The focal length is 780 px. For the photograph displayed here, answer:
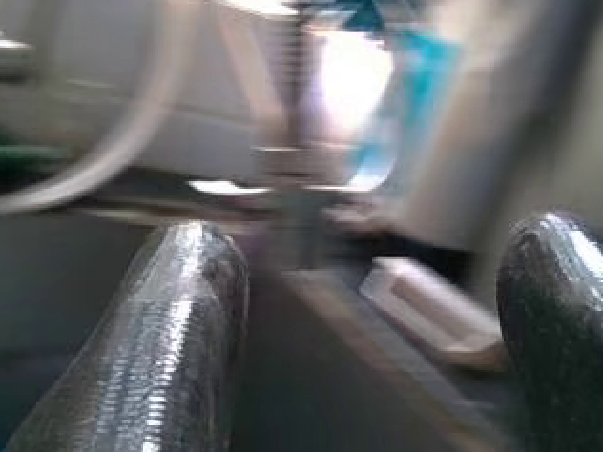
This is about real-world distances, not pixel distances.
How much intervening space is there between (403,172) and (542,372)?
1.270 ft

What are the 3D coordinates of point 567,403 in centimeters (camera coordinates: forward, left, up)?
(7.6, -2.7, -1.8)

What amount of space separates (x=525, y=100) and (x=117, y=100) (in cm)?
24.0

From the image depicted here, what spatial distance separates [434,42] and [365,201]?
109 millimetres

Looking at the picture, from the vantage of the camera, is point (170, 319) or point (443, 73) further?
point (443, 73)

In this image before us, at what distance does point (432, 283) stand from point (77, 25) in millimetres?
249

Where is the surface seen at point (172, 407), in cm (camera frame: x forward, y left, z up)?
(6.3, 1.1, -1.5)

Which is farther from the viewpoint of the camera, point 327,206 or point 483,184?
point 483,184

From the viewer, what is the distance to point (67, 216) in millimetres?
429

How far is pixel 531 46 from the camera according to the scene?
421 millimetres

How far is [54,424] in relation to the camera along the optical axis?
64 mm

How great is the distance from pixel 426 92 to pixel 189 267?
393 millimetres

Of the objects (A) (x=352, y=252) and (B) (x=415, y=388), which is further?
(A) (x=352, y=252)

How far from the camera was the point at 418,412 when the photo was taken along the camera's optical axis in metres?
0.355

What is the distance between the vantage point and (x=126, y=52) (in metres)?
0.456

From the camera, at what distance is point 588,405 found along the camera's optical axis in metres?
0.071

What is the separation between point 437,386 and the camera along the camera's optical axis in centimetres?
36.1

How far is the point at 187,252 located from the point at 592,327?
0.044 metres

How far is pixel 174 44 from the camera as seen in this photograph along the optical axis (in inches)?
18.18

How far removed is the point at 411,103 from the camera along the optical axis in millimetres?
468

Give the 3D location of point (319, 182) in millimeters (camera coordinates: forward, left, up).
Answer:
(316, -8, 19)

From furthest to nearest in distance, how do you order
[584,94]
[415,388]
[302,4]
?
1. [584,94]
2. [415,388]
3. [302,4]

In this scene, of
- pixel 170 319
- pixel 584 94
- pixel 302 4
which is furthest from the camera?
pixel 584 94
